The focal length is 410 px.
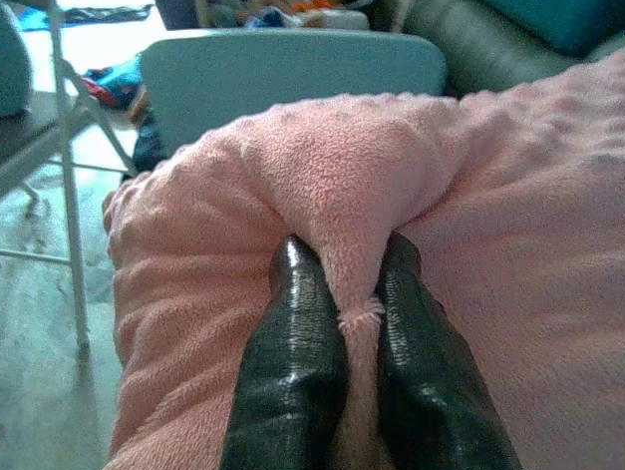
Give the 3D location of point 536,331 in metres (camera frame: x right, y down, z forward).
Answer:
(0.051, 0.022, 0.091)

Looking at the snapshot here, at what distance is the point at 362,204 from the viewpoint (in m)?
0.073

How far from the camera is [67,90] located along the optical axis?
75.6 centimetres

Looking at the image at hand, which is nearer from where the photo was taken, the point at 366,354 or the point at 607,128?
the point at 366,354

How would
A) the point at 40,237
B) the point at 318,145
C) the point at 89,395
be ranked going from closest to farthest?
the point at 318,145 → the point at 89,395 → the point at 40,237

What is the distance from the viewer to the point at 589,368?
8.3 cm

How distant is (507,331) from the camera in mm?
91

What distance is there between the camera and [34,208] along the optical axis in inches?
46.04

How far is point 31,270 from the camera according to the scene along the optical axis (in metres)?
1.027

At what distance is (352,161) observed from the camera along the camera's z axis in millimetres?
79

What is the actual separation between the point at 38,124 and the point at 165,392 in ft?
2.745

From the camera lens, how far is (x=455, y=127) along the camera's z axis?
121 millimetres

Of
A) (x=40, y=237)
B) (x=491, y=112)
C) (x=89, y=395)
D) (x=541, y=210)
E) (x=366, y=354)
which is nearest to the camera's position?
(x=366, y=354)

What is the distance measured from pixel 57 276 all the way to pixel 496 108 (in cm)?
113.7

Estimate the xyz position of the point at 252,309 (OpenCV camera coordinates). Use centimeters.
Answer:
(-1.5, 1.9, 10.0)

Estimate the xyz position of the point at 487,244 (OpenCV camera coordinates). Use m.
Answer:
(0.046, 0.003, 0.105)

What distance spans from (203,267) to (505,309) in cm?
7.8

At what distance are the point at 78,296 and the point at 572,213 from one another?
0.941 meters

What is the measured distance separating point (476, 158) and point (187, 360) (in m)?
0.095

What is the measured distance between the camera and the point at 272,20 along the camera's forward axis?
3.885ft

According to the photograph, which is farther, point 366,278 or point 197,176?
point 197,176

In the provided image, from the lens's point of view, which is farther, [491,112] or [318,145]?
[491,112]

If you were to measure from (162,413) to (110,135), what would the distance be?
946 millimetres
